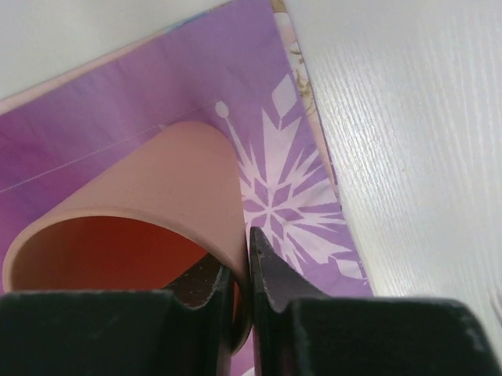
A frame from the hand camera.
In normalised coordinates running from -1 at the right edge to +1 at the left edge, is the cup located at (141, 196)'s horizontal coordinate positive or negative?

positive

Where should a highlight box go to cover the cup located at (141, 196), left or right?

left

